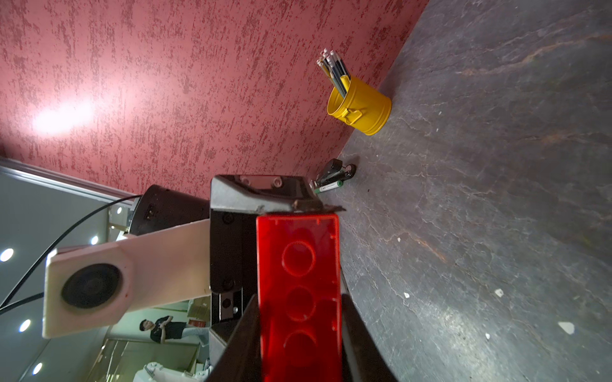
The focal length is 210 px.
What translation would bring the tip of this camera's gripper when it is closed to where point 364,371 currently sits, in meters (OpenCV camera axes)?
(0.017, -0.003, -0.036)

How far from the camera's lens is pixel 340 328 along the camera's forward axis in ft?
0.257

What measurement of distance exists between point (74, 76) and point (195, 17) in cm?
33.6

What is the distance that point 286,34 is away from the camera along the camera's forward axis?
530mm

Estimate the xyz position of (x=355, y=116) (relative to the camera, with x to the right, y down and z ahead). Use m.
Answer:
(0.117, -0.144, 0.470)

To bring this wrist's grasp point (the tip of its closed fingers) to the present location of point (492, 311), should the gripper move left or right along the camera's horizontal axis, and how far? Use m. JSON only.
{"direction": "right", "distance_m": 0.200}

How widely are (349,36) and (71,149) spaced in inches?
32.85

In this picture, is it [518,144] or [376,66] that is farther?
[376,66]

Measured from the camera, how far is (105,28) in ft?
1.594

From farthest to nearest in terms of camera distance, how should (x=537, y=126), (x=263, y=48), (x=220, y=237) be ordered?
(x=263, y=48)
(x=537, y=126)
(x=220, y=237)

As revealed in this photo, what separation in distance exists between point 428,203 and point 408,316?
0.157 metres

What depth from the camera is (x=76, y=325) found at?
10.1cm

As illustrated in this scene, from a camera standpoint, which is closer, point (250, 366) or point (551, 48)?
point (250, 366)

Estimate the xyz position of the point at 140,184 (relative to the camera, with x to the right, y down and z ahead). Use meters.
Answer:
(-0.533, -0.007, 0.705)

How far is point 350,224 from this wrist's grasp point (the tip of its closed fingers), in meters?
0.414

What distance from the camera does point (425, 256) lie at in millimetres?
309

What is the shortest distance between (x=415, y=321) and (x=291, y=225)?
31.2cm

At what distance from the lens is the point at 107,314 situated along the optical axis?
111mm

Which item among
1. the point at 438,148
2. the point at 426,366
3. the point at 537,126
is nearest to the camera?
the point at 537,126

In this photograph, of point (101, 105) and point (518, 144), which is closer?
point (518, 144)

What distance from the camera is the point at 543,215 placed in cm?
21.3

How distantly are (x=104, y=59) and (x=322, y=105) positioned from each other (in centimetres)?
55.2

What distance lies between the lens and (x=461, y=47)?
14.24 inches

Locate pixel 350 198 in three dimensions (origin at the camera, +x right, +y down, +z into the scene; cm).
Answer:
(11.8, 2.5, 52.1)

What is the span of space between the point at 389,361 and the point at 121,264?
0.357 meters

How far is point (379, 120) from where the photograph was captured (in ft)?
1.579

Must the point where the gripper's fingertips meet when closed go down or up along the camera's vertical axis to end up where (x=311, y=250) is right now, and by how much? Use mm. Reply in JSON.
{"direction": "up", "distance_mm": 29}
